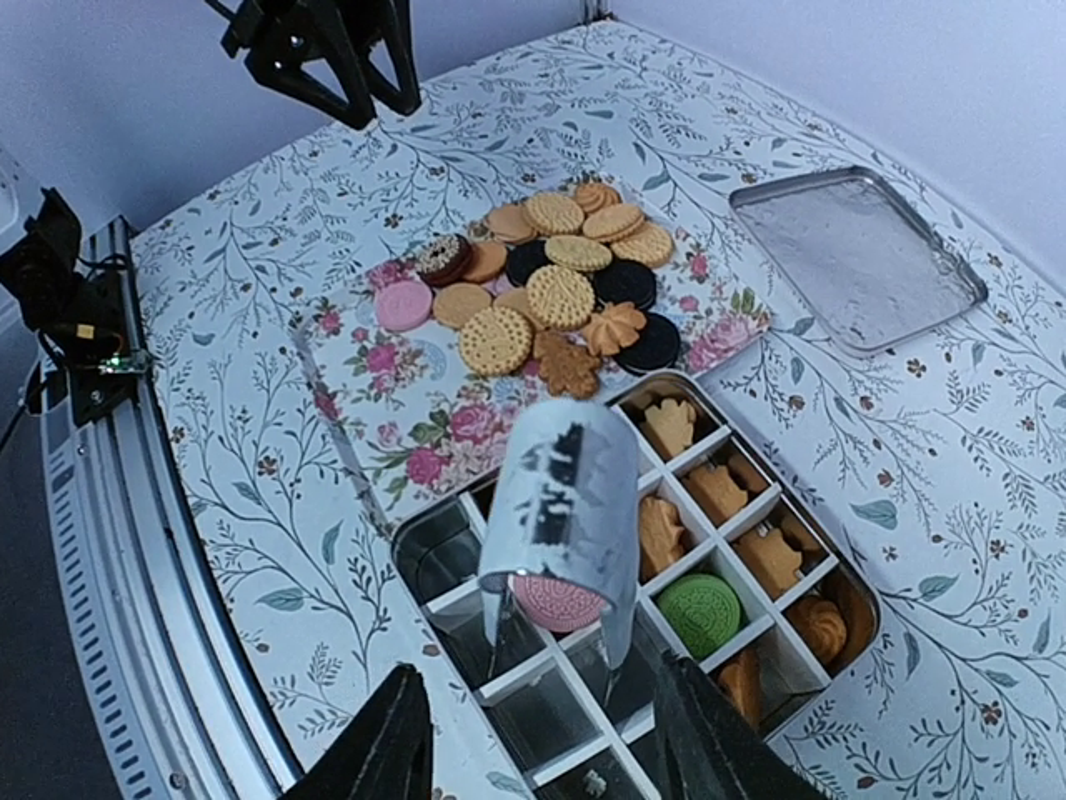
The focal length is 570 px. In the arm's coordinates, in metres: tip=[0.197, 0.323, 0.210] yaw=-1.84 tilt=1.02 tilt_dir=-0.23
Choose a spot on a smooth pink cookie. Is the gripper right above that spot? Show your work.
Smooth pink cookie: at (557, 602)
Where the gripper would land: (568, 711)
Offset right in the picture ≈ -0.002 m
Offset up in the picture ≈ 0.048 m
Picture right, in the arm's axes = (cos(yaw), sin(yaw)) = (cos(-1.84), sin(-1.84)) = (-0.266, -0.964)
Picture up, in the arm's axes = (-sin(yaw), cos(yaw)) = (0.964, -0.266)
Move = offset right · picture right + offset up · picture up = -0.002 · (-0.266, -0.964) + 0.048 · (0.964, -0.266) = (0.047, -0.011) m
Target = tip + move = (0.197, 0.323) + (0.047, -0.011) = (0.244, 0.312) m
Distance to move = √(0.047² + (-0.011)²) = 0.048 m
Lined up (within 0.02 m)? 0.048 ≥ 0.02, so no
